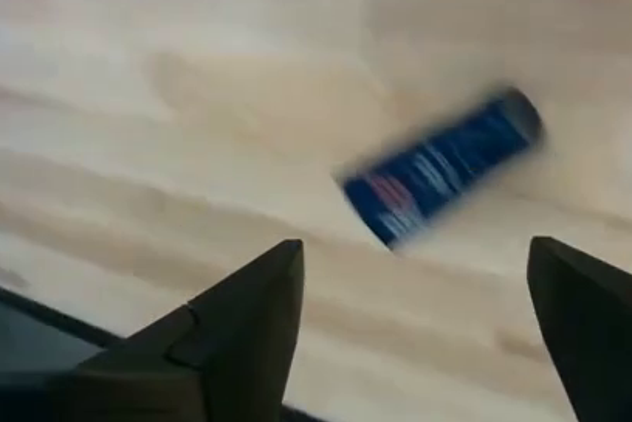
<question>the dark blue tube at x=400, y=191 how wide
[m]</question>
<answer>0.029 meters</answer>
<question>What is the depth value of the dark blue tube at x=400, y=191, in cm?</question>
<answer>It's roughly 23.8 centimeters from the lens.</answer>
